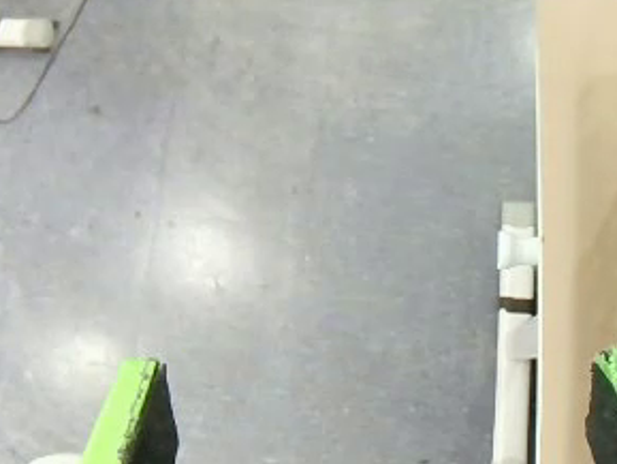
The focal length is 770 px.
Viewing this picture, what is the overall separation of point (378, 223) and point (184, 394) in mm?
470

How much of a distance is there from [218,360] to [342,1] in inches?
28.38

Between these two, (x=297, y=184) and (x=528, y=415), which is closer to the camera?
(x=528, y=415)

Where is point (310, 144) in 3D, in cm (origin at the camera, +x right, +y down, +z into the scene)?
(0.3, -16.1, 142.8)

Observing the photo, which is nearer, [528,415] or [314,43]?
[528,415]

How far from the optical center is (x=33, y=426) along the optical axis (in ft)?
4.629

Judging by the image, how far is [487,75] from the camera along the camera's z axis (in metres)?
1.408

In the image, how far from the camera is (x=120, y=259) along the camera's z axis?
1.441 meters

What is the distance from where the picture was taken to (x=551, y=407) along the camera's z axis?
0.482 m

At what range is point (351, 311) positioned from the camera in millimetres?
1370

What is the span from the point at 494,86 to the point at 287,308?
562mm

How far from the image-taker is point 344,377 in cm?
135.2

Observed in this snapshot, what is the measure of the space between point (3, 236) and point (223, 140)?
492mm

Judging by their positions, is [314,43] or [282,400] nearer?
[282,400]

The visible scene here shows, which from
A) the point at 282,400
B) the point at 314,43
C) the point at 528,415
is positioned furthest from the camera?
the point at 314,43

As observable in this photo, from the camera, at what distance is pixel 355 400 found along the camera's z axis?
1344 millimetres

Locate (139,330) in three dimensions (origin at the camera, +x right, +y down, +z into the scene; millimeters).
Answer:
(-314, 184, 1413)

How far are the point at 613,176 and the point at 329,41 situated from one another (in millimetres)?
1027

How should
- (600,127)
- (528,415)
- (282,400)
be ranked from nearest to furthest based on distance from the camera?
(600,127) → (528,415) → (282,400)

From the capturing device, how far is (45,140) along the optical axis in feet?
4.936

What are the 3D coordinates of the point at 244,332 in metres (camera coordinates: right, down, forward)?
(-0.117, 0.181, 1.388)

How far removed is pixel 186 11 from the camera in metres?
1.507

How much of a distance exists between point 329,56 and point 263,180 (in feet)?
0.882
